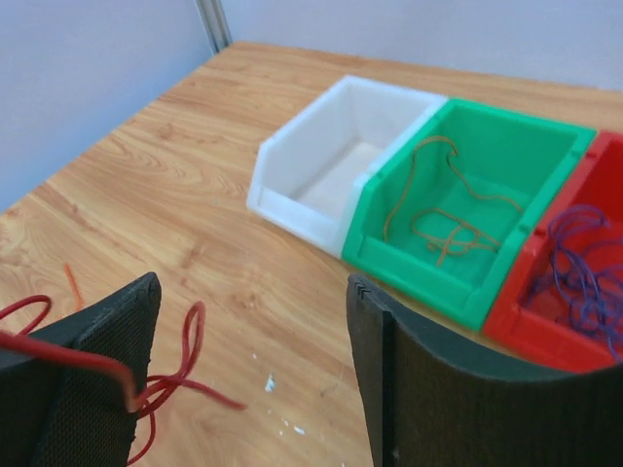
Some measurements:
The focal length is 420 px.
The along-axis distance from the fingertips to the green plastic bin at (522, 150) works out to 20.9 cm.
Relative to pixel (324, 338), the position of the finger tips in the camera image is higher.
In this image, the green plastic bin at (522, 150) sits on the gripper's right.
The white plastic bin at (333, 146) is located 35.8 cm from the end effector's fingertips.
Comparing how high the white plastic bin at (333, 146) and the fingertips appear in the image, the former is higher.
